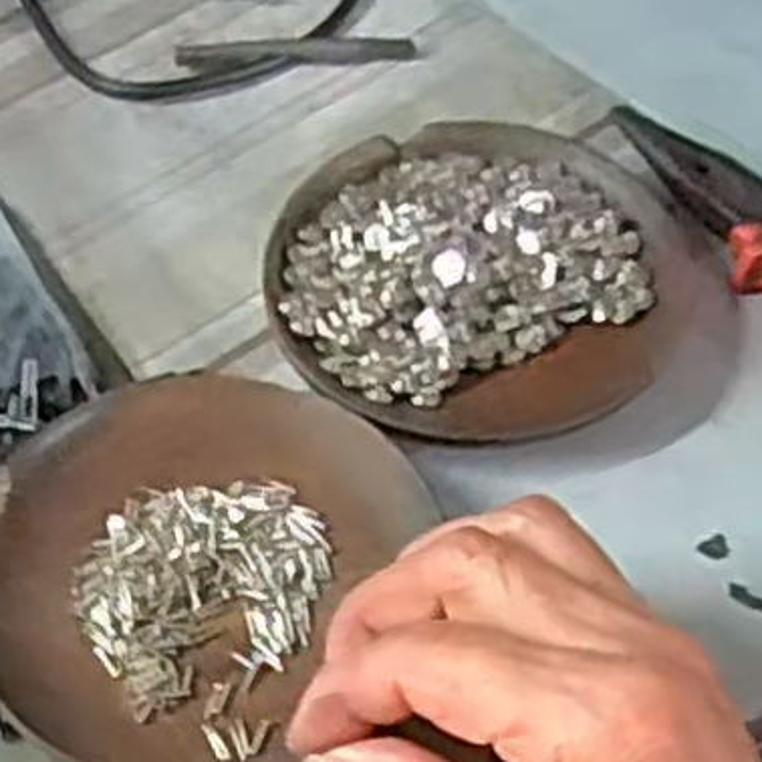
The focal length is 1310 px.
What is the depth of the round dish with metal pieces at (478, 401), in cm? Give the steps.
Opposite edges: (263, 295), (734, 295)
Actual size ≈ 13.4 cm
Size in pixels = 734 - 263 = 471 px
Depth = focal length · actual size / size in pixels = 1310 · 13.4 / 471 = 37.3 cm
